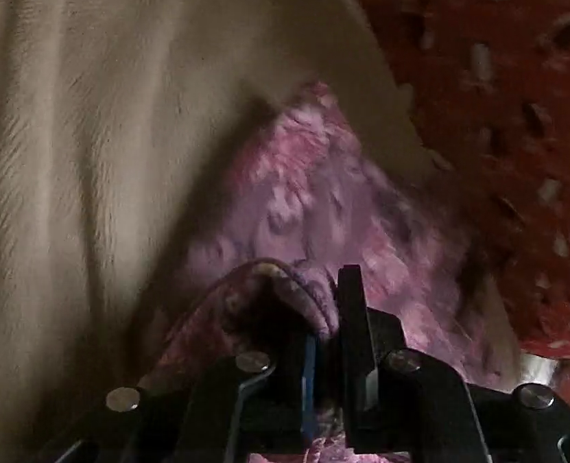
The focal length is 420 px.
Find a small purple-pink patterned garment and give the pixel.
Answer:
[322, 200]

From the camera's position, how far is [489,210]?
1.330 ft

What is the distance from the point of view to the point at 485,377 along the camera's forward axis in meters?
0.341

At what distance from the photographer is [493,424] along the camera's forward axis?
0.064 metres

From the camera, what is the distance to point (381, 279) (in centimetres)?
21.0

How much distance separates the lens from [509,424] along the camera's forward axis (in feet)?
0.205

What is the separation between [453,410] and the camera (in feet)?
0.201

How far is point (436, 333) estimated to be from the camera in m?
0.255
